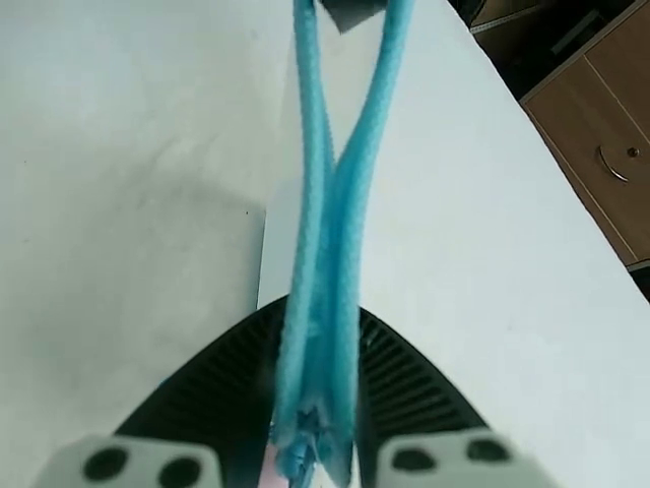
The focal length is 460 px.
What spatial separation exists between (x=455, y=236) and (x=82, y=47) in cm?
28.0

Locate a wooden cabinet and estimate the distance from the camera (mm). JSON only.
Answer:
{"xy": [599, 133], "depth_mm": 1207}

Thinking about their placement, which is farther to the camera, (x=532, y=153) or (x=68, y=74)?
(x=532, y=153)

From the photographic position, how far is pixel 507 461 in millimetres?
74

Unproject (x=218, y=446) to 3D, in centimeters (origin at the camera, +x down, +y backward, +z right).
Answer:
(3.7, -8.1, -1.8)

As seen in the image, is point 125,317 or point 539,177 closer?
point 125,317

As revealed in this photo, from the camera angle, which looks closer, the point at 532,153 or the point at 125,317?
the point at 125,317

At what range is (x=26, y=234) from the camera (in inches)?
9.74

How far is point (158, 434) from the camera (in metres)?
0.08

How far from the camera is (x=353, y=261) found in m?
0.12

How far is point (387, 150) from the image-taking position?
13.57 inches

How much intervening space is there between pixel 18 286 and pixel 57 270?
1.9 cm

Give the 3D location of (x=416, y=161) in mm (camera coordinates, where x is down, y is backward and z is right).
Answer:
(-58, -352, 75)

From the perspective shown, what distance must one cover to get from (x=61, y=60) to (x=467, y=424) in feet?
0.99

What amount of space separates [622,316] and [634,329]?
1.6 cm

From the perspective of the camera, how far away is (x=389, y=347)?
0.361ft

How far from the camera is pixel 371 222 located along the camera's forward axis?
32.3 centimetres

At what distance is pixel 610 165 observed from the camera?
1.23m
